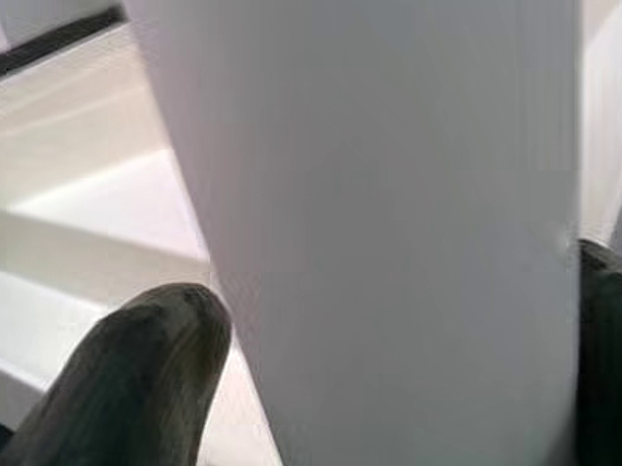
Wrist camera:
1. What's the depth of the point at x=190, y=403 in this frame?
3.0 in.
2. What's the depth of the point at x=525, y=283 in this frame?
2.5 in.
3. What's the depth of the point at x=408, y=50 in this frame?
2.2 in.
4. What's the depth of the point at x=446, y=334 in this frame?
2.5 in.
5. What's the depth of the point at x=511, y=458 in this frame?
2.7 in.
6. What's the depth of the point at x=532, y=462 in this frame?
2.8 in.
